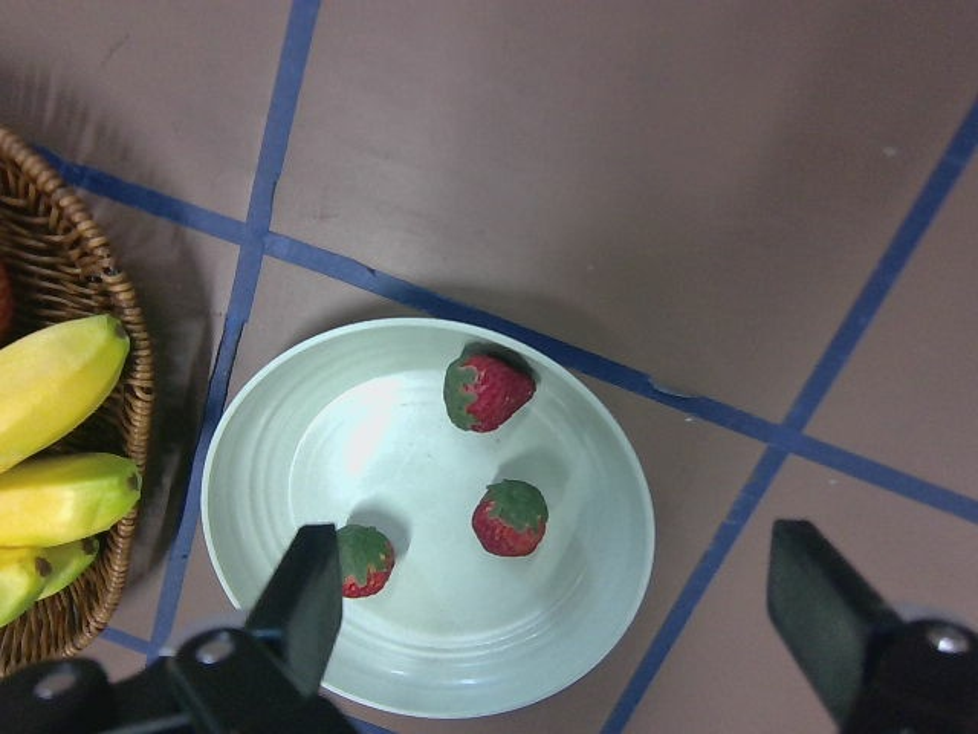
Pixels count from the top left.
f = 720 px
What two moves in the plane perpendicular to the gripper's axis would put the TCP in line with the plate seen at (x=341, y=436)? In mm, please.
85 mm left, then 25 mm down

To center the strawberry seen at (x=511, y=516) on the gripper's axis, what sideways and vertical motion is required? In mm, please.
10 mm left, then 50 mm down

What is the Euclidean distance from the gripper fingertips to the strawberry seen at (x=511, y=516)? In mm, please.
approximately 136 mm

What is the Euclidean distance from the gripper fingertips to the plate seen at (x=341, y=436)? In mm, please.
approximately 175 mm

